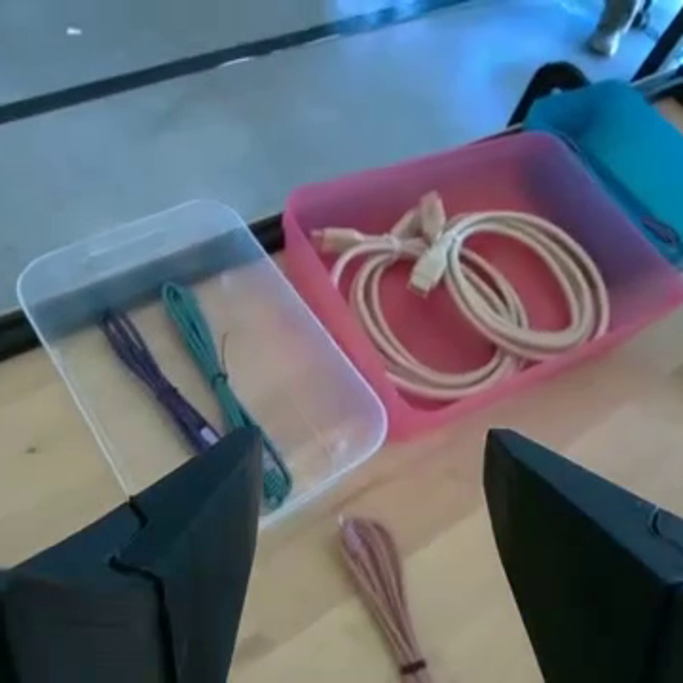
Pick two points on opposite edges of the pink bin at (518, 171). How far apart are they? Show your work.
Real size ≈ 19.1 cm
Edge pixels: (429, 157), (534, 382)
Apparent size = √((534 − 429)² + (382 − 157)²) = 248 px
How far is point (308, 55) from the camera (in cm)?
205.3
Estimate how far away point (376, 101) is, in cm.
198.7
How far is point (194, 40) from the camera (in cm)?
198.6
